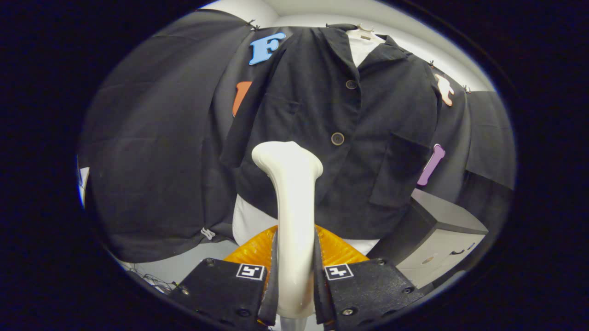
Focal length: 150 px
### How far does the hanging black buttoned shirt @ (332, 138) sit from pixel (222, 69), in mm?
approximately 887 mm

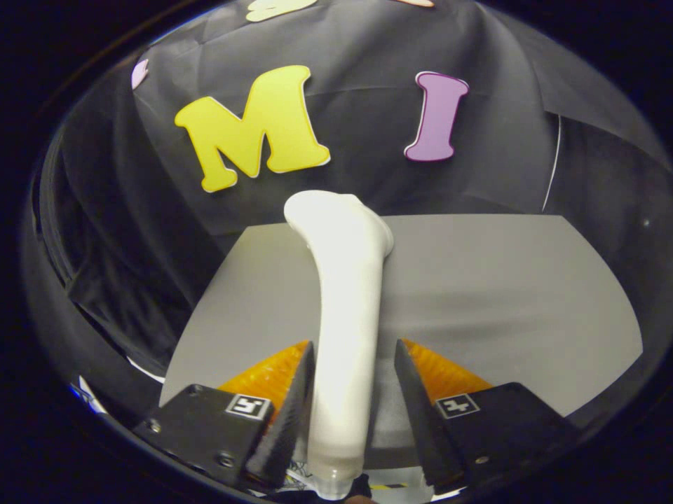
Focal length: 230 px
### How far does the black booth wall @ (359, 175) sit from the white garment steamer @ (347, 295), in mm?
approximately 473 mm

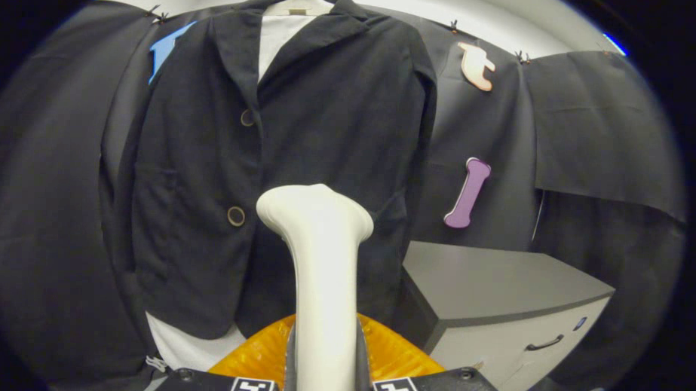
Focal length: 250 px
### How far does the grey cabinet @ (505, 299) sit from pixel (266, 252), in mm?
approximately 326 mm

